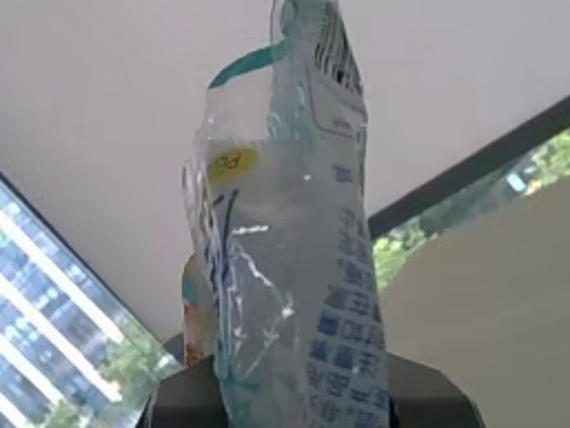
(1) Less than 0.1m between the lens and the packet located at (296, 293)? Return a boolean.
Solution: True
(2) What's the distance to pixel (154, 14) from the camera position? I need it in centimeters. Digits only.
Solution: 108.5
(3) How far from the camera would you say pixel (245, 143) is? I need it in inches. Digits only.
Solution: 3.2
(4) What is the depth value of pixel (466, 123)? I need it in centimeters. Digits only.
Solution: 95.6
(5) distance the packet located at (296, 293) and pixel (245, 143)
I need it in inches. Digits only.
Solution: 0.8
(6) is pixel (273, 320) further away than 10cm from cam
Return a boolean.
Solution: False
